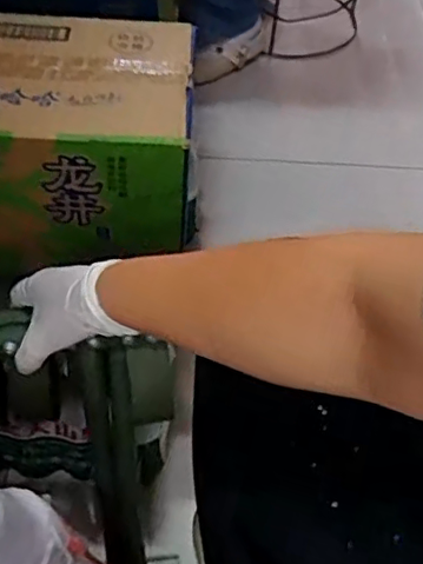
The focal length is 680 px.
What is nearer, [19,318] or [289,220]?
[19,318]

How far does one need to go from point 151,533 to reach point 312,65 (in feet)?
3.434

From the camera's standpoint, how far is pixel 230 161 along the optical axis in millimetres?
1231

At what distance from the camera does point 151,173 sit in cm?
65.7

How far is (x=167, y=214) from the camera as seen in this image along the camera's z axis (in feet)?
2.318

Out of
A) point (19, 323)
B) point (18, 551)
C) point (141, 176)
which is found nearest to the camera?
point (18, 551)

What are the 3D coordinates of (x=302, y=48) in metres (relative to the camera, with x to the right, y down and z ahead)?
(0.199, -0.510, 1.437)

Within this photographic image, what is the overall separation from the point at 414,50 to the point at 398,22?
95mm

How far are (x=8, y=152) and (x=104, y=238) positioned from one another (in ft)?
0.474

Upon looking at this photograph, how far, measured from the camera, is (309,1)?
1710mm

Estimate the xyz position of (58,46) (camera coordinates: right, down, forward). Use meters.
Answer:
(-0.163, -0.249, 0.698)

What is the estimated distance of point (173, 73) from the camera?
0.681m

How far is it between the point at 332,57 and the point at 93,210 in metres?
0.982

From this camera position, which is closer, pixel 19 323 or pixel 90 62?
pixel 19 323

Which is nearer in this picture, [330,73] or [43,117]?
[43,117]

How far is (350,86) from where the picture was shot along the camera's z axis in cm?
158.5

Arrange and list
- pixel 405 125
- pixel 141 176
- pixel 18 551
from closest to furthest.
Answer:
pixel 18 551 < pixel 141 176 < pixel 405 125

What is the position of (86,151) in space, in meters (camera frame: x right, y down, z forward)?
(-0.118, -0.124, 0.634)

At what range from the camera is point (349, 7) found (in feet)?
4.688

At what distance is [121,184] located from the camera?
669mm

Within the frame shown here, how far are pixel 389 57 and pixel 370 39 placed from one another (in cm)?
6.9

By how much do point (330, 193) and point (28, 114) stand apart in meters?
0.763

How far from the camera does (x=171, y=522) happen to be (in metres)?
0.878
